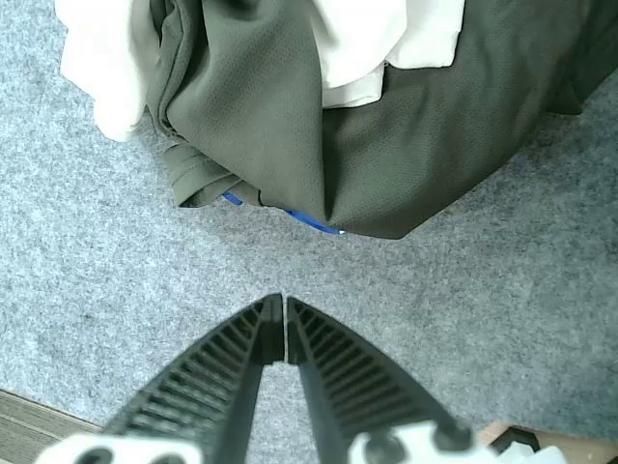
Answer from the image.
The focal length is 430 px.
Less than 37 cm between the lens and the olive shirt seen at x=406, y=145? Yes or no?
Yes

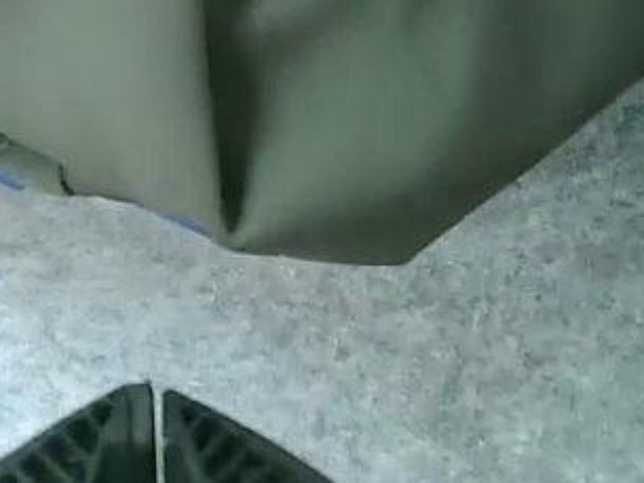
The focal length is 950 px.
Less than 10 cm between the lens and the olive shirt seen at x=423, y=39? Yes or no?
No

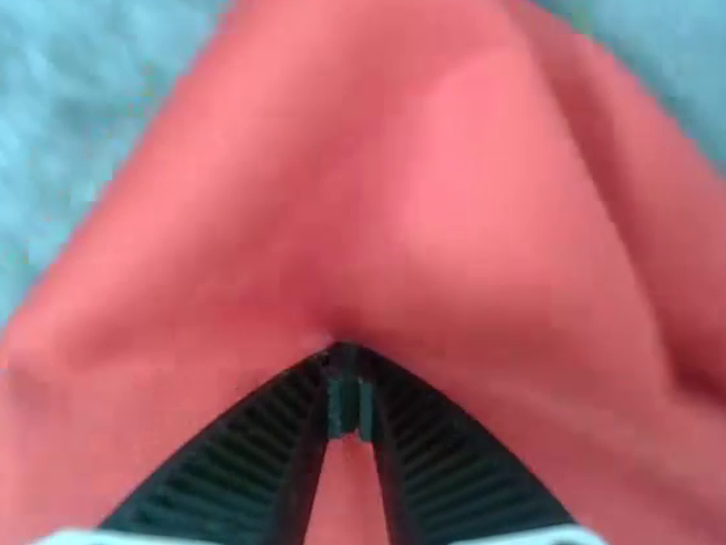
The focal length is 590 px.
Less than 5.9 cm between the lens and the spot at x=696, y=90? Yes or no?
No

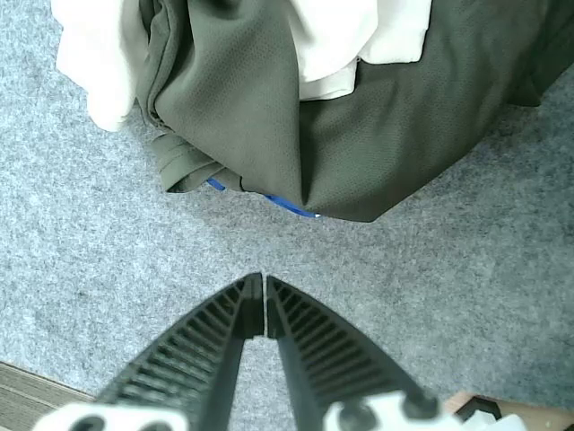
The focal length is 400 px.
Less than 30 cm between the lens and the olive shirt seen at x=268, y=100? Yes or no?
Yes

